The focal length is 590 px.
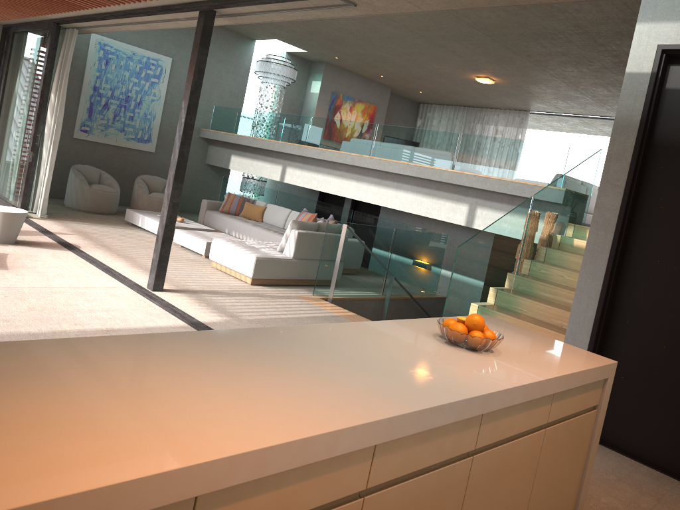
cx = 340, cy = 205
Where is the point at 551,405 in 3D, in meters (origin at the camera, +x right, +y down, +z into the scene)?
(0.94, 0.89, 2.62)

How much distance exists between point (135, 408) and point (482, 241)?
4.95 meters

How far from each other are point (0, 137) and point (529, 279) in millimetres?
8639

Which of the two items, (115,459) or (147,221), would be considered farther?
(147,221)

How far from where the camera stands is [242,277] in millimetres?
7407

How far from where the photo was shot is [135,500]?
3.84 ft

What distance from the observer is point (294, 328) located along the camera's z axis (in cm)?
246

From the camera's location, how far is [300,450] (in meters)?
1.48

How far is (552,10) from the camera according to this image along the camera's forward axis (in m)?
7.86

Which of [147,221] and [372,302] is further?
[147,221]

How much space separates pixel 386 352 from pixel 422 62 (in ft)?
36.1

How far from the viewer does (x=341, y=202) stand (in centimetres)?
1294

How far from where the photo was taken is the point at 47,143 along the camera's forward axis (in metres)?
9.13

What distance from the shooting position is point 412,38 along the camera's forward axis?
35.6ft

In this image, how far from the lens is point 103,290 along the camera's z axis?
580 centimetres

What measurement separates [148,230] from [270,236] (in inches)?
81.5

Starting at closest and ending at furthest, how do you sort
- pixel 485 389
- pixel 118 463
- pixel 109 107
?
pixel 118 463
pixel 485 389
pixel 109 107

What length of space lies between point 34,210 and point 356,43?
6.84 meters

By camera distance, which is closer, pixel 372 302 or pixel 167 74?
pixel 372 302

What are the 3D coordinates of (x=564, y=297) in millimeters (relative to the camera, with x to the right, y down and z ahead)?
(2378, 974, 6208)

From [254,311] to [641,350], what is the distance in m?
3.58

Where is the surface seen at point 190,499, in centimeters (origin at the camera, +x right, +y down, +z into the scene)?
(-33, 64, 129)

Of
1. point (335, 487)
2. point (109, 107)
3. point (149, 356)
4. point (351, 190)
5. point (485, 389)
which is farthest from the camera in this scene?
point (109, 107)
